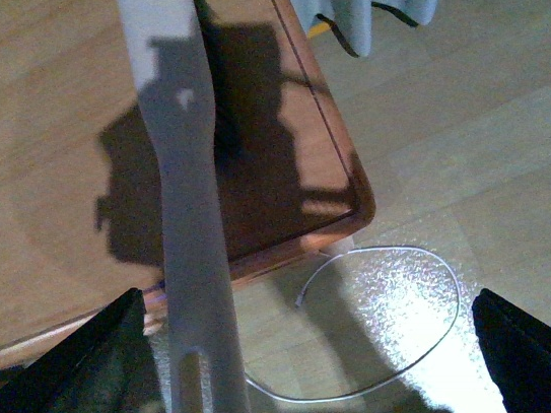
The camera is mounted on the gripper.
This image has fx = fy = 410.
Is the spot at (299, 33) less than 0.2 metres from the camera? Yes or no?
No.
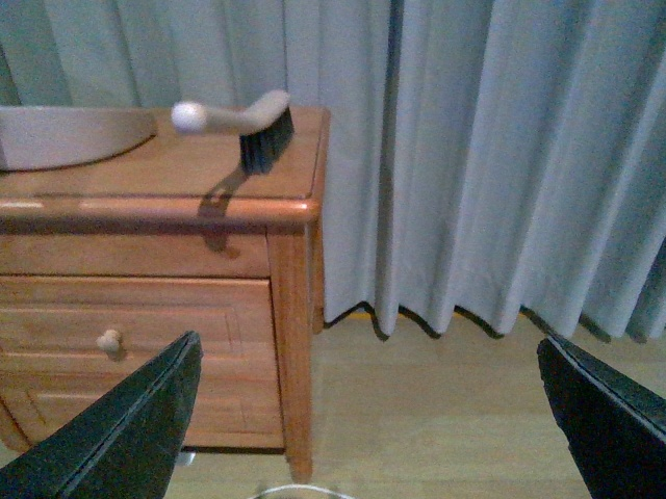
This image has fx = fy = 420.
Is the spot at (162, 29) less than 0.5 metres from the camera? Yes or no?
No.
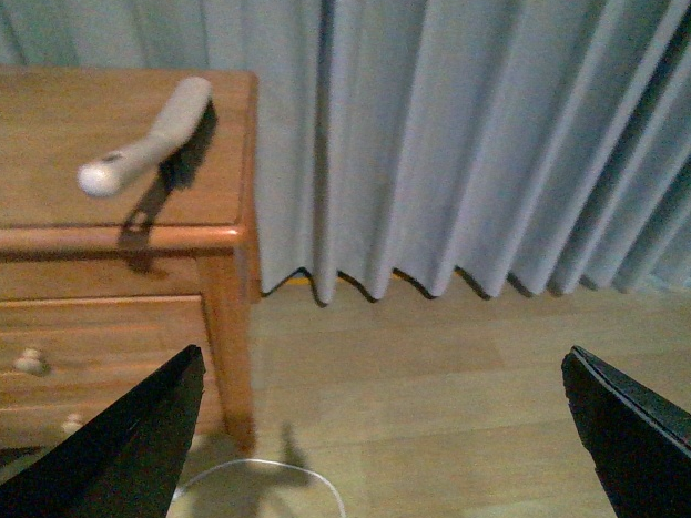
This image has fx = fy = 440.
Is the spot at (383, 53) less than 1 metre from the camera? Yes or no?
Yes.
